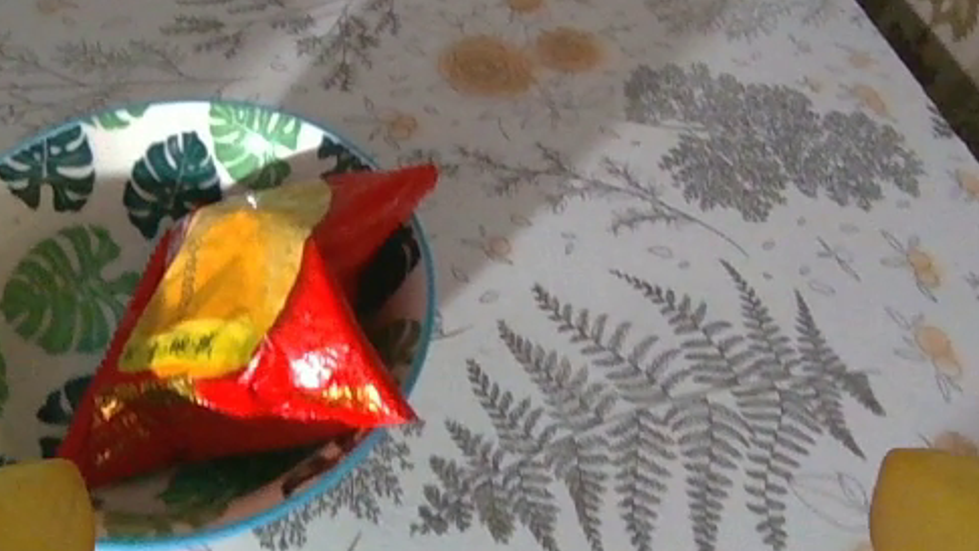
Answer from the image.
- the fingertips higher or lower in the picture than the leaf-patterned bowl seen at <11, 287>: Lower
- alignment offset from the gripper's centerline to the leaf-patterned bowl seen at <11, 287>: Left by 119 mm and down by 34 mm
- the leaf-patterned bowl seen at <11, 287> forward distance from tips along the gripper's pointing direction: 104 mm
